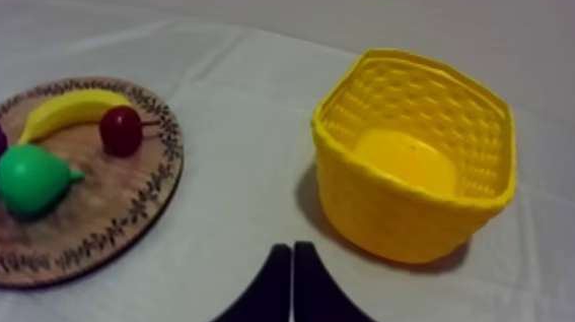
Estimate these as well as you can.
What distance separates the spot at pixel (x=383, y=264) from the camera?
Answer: 341mm.
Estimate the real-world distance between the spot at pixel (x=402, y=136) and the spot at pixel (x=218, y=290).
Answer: 292mm.
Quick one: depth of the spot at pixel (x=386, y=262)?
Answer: 343mm.
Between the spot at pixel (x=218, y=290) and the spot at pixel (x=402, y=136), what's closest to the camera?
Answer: The spot at pixel (x=218, y=290).
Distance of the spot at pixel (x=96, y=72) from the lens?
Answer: 501mm.
